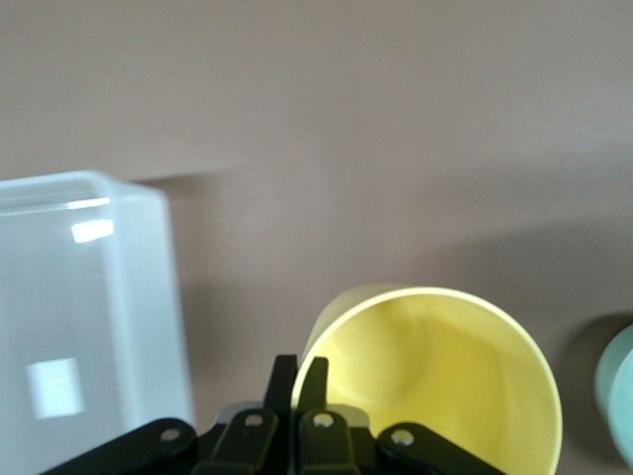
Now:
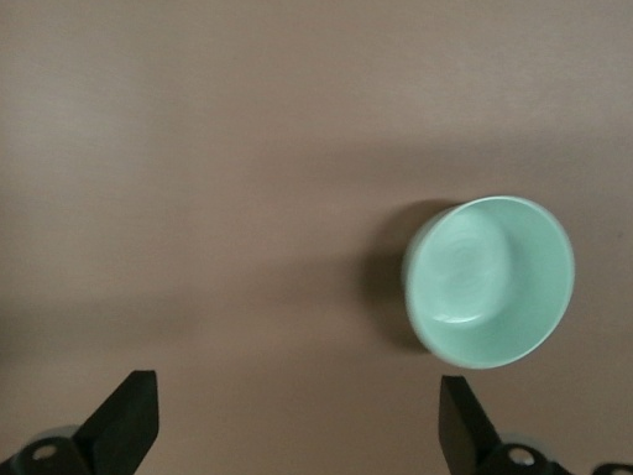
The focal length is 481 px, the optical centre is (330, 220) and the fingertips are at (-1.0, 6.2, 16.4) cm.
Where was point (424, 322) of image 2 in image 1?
[625, 440]
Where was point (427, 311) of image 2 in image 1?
[626, 428]
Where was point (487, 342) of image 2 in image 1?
out of view
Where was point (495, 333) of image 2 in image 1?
out of view
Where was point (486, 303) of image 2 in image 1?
out of view
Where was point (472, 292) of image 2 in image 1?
out of view
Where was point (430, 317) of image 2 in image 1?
[631, 434]
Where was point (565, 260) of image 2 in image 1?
out of view
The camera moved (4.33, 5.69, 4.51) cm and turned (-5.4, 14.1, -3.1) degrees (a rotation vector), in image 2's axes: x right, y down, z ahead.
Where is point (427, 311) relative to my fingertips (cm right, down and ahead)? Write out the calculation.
In image 1: (626, 428)
Lens distortion: small
Without the rotation = (626, 428) rotated by (5.4, -14.1, 3.1) degrees = (466, 368)
Parallax in y = 368 - 311 = 57 px
Pixels from centre = 368 - 220 = 148 px
Depth = (focal length * move down - pixels from centre * move ahead) / parallax = (481 * 5.69 - 148 * 4.51) / 57 = (2736.89 - 667.48) / 57 = 2069.41 / 57 = 36.3 cm
Right of the camera = (x - centre x) * depth / focal length = (427 - 330) * 36.3 / 481 = 7.3 cm
Down from the camera = (y - centre y) * depth / focal length = (311 - 220) * 36.3 / 481 = 6.9 cm
Offset = (right, down, depth) - fingertips = (7.3, 6.9, 36.3) - (-1.0, 6.2, 16.4) = (8.3, 0.7, 19.9) cm
Between the fingers? no
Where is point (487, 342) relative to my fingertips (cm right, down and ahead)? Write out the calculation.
In image 1: out of view, so can't triangulate
Depth: about 35.2 cm
Right of the camera = (x - centre x) * depth / focal length = (487 - 330) * 35.2 / 481 = 11.5 cm
Down from the camera = (y - centre y) * depth / focal length = (342 - 220) * 35.2 / 481 = 8.9 cm
Offset = (right, down, depth) - fingertips = (11.5, 8.9, 35.2) - (-1.0, 6.2, 16.4) = (12.5, 2.7, 18.8) cm
Between the fingers? no
